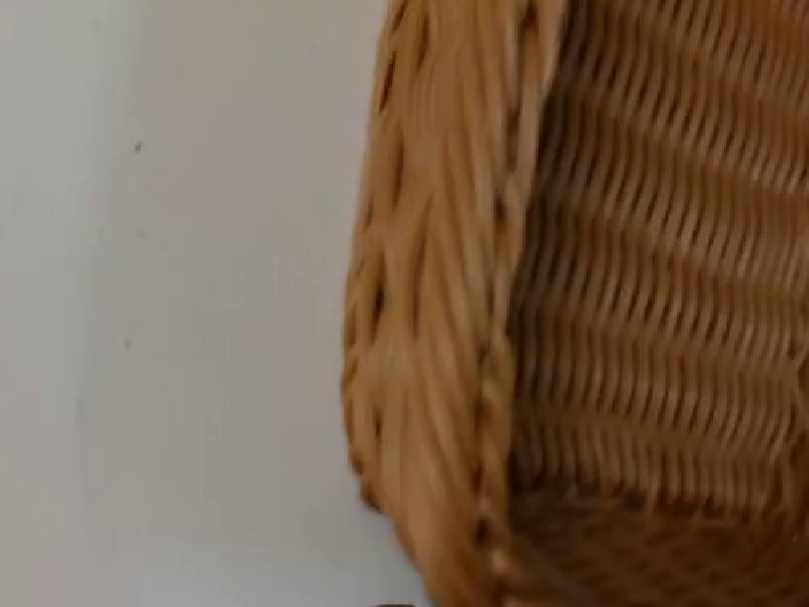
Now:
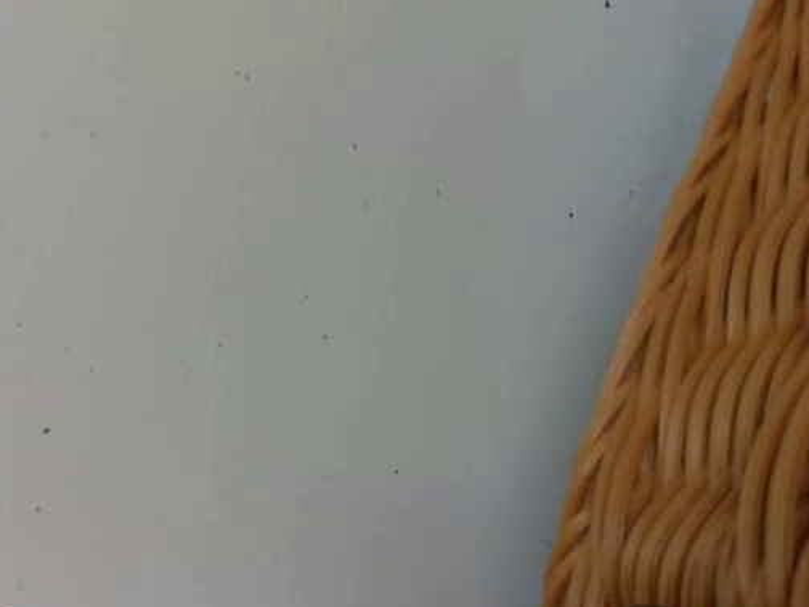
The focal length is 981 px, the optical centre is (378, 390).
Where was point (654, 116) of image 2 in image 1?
out of view
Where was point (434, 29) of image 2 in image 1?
out of view
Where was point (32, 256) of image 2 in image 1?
out of view
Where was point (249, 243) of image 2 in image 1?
out of view
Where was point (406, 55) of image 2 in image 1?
out of view
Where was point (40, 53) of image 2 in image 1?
out of view
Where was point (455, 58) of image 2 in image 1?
out of view
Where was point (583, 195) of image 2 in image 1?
out of view
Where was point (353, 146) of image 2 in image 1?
out of view
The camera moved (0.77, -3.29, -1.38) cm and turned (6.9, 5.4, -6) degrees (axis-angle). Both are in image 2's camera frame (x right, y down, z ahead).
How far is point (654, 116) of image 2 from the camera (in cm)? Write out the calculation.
Match in image 1: out of view, so can't triangulate
Estimated depth ≈ 32.4 cm
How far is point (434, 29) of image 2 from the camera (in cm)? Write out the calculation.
Match in image 1: out of view, so can't triangulate
Estimated depth ≈ 25.8 cm
